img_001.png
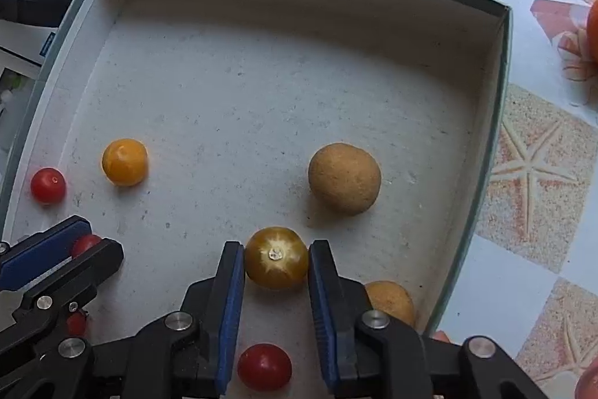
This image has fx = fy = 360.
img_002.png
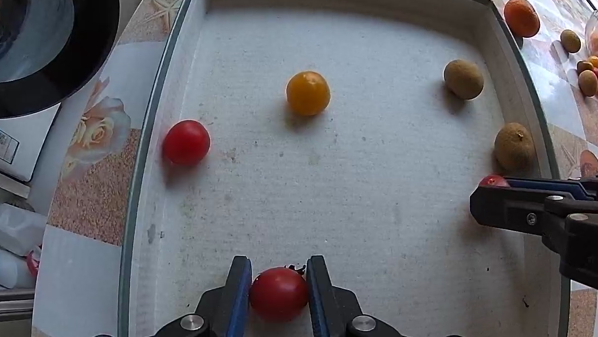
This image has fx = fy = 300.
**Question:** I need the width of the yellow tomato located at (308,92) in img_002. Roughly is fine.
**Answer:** About 2 cm

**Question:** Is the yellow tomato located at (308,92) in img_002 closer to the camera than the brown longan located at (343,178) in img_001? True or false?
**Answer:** False

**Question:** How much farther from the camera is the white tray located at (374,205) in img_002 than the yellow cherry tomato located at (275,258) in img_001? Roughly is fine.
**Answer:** 2 cm

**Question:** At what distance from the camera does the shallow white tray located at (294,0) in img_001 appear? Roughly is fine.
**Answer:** About 14 cm

